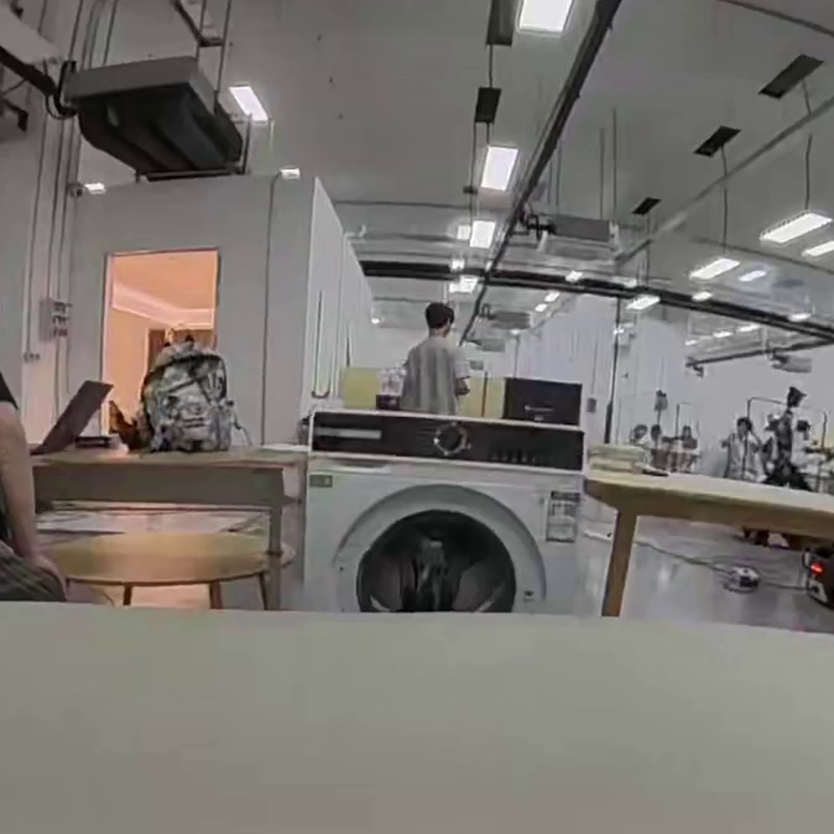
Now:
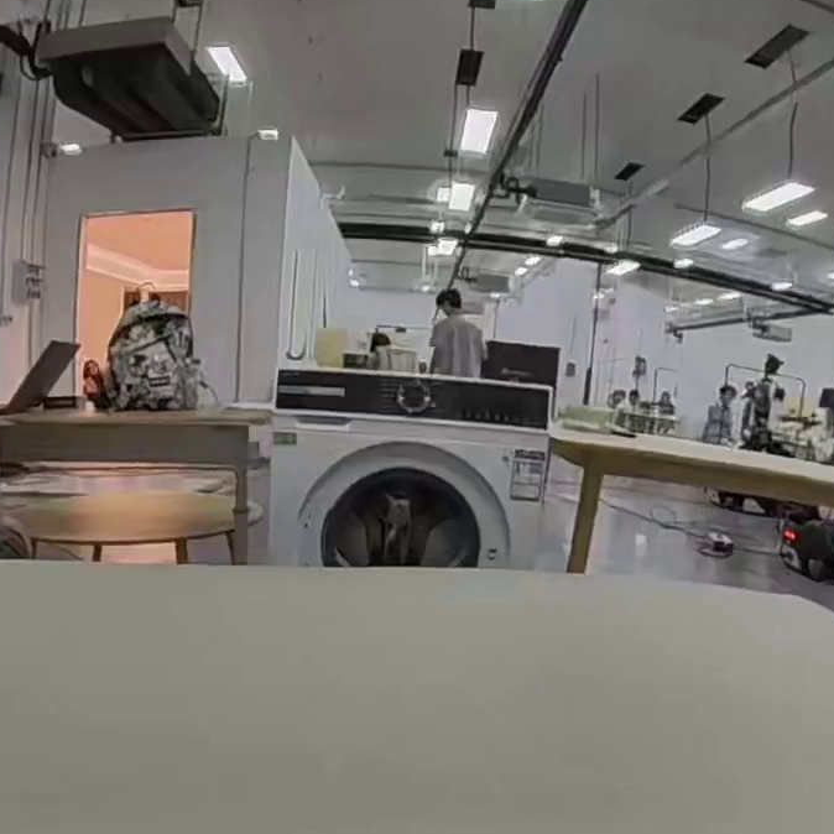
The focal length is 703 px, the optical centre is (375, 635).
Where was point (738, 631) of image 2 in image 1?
[781, 674]
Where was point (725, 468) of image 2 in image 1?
[754, 505]
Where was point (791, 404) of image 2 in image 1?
[813, 435]
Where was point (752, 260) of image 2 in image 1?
[771, 292]
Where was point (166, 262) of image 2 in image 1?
[192, 301]
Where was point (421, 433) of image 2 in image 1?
[457, 476]
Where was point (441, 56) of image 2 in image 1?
[460, 94]
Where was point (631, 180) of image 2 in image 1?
[649, 214]
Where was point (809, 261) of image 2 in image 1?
[827, 291]
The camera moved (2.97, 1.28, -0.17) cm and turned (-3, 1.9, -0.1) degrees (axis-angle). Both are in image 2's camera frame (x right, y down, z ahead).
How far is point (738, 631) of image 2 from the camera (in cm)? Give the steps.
In image 1: (781, 674)
Lens distortion: too large to triangulate
Depth by eye: about 84.1 cm
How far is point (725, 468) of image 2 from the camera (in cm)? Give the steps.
In image 1: (754, 505)
Lens distortion: too large to triangulate
Depth by eye: about 143.2 cm
